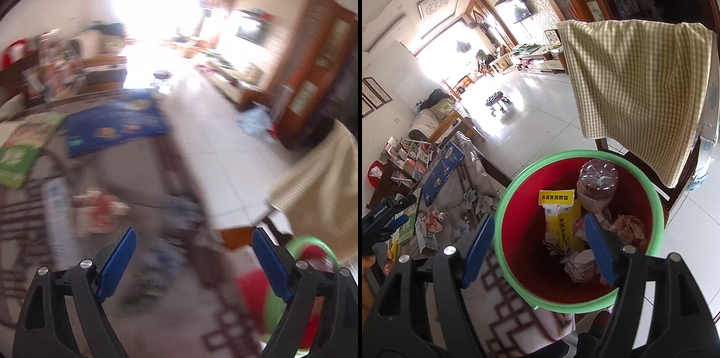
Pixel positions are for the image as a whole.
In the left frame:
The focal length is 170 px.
closer one? pixel (124, 251) / the covered table near (145, 170)
Format: JSON
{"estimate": "pixel (124, 251)"}
What's the camera depth reading for pixel (146, 56)? Measure in millimetres. Format: JSON
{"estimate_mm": 3268}
Nearer to camera: pixel (205, 180), or pixel (211, 69)? Format: JSON
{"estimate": "pixel (205, 180)"}
